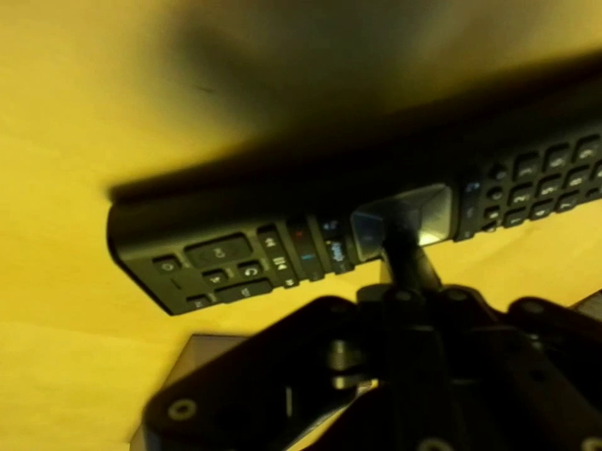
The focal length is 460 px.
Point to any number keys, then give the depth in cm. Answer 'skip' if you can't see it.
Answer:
(x=548, y=186), 14.9cm
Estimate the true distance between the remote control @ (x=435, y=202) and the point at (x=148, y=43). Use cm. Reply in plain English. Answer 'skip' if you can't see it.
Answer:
The direct distance between the remote control @ (x=435, y=202) and the point at (x=148, y=43) works out to 9.5cm.
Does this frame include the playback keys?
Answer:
yep
